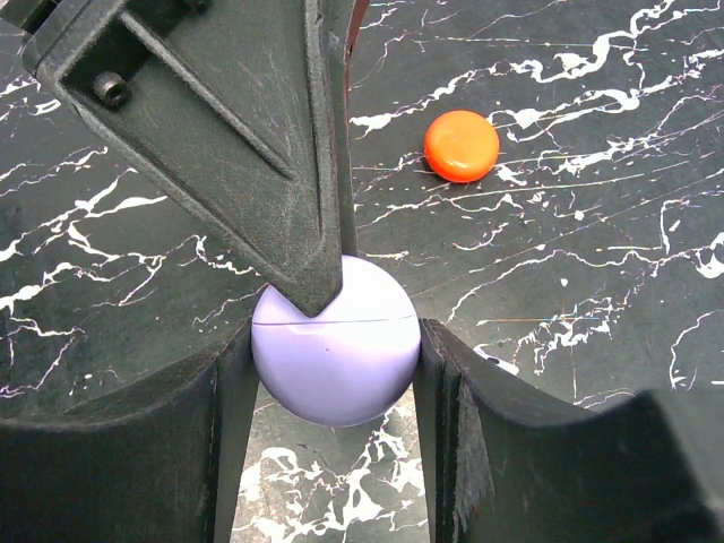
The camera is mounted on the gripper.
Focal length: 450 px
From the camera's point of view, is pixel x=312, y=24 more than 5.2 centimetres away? yes
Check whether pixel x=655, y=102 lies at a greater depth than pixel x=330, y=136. yes
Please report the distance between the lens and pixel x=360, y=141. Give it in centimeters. Looking through the camera, pixel x=360, y=141 is about 31.2 centimetres away.
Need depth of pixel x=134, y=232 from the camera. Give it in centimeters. The depth of pixel x=134, y=232 is 29.4 centimetres.
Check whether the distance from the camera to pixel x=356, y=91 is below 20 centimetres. no
